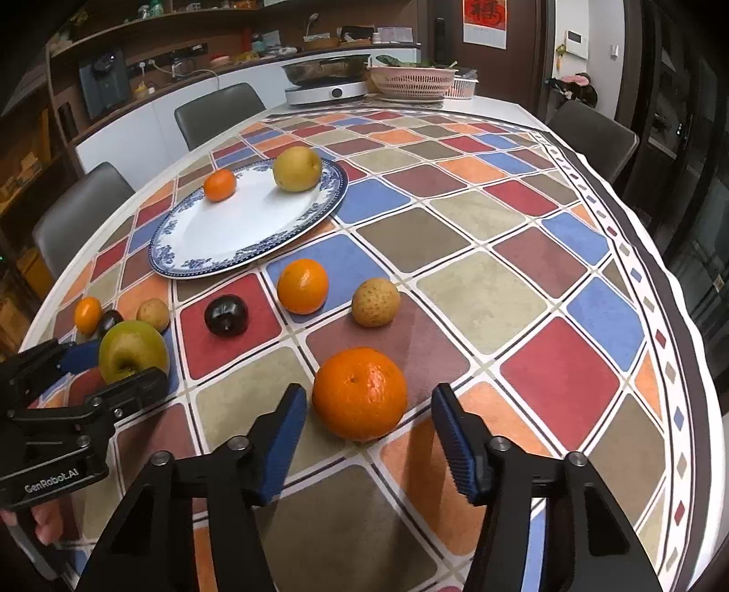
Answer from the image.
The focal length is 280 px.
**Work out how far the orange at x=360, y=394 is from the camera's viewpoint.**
roughly 4.0 inches

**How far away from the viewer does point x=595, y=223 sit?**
roughly 8.8 inches

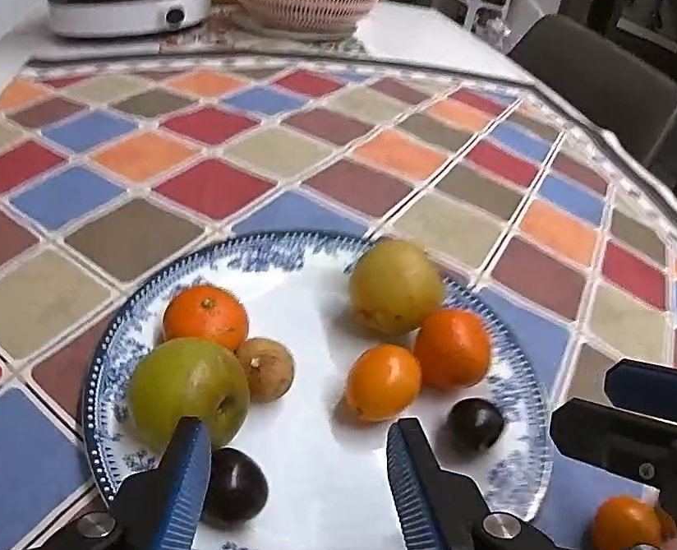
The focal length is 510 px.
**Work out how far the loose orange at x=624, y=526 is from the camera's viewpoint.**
roughly 6.9 inches

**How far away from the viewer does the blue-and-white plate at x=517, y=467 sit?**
roughly 8.1 inches

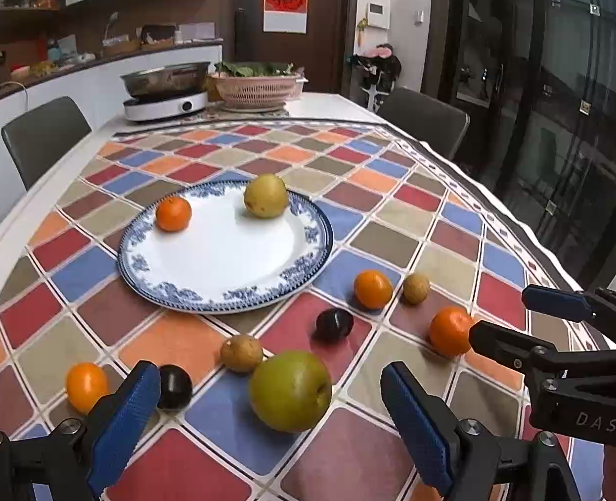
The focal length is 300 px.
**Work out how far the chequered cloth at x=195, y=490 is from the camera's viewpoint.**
roughly 4.8 inches

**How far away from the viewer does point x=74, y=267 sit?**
roughly 9.8 inches

